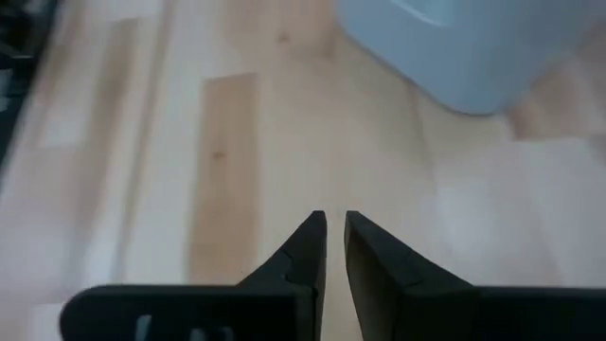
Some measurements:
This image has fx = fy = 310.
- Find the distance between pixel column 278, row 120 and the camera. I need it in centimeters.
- Approximately 19.0 centimeters.
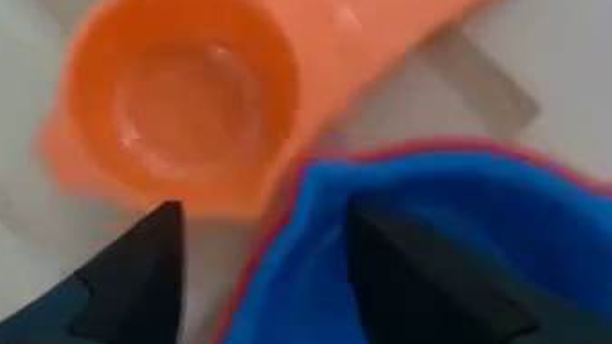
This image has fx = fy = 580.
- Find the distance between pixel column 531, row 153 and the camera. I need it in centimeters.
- Approximately 17.1 centimeters.
